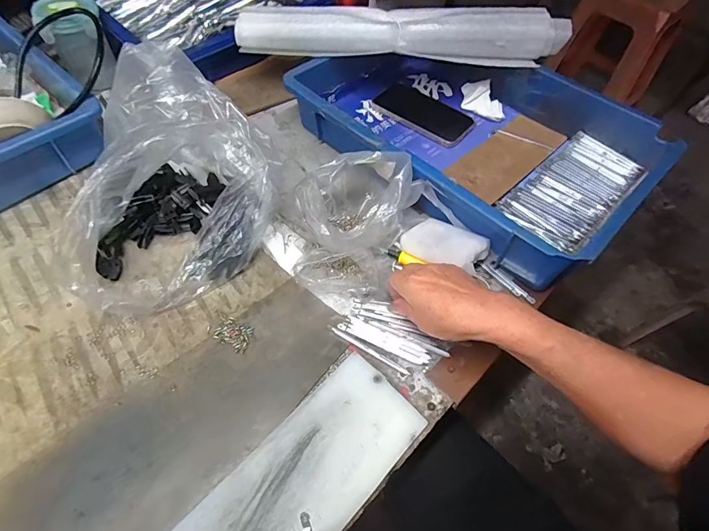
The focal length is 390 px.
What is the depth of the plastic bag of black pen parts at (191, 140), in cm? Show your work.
Endpoints: (188, 58), (104, 311)
Actual span ≈ 29.0 cm
Apparent span = √((188 − 104)² + (311 − 58)²) = 267 px
Distance from the camera = focal length × actual span / apparent span = 390 × 29.0 / 267 = 42.4 cm
